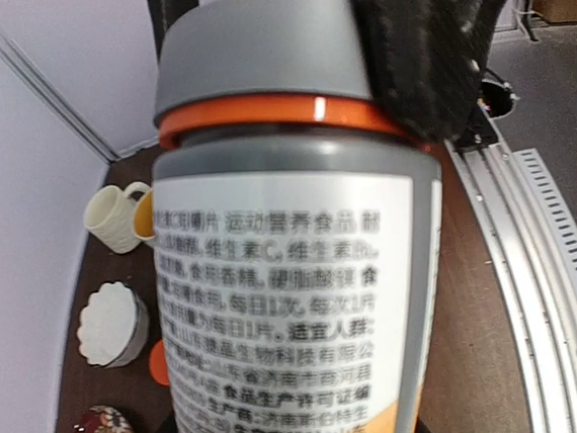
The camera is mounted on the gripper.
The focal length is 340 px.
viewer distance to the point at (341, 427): 39 millimetres
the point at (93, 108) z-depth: 691 millimetres
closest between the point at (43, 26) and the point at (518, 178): the point at (518, 178)
